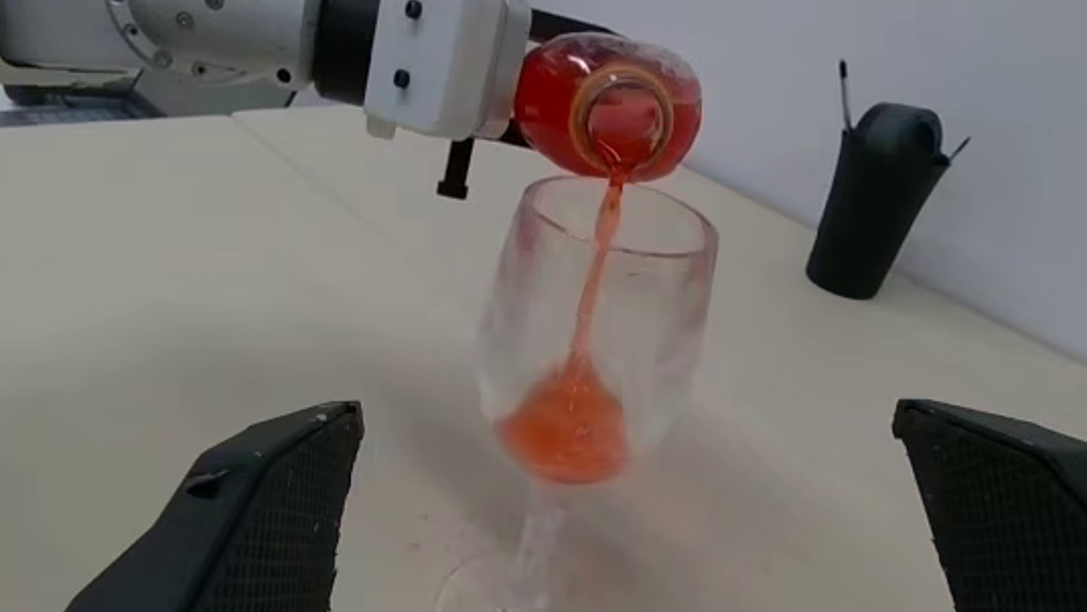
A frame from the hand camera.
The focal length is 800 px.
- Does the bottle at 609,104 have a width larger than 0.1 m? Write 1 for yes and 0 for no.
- 0
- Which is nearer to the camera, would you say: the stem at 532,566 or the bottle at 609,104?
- The bottle
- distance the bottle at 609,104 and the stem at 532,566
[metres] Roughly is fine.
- Roughly 0.18 m
